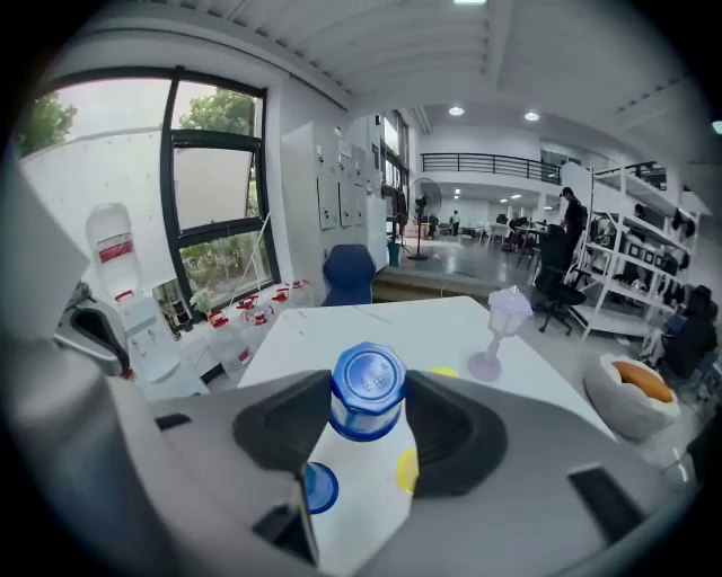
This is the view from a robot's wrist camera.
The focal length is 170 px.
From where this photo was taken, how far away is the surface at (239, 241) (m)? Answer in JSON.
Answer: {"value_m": 1.469}
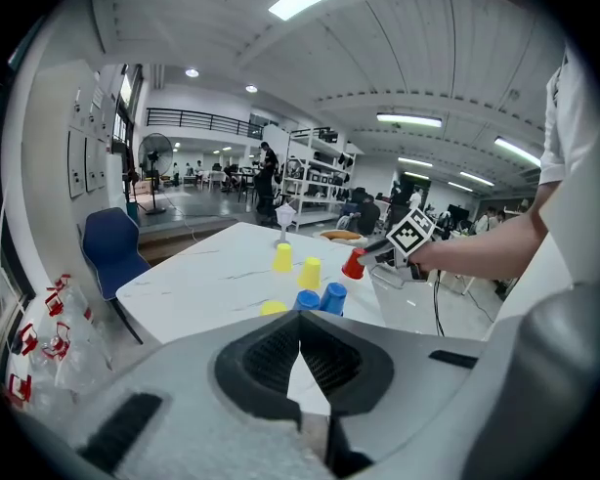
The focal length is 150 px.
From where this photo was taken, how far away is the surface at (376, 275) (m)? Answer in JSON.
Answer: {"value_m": 1.950}
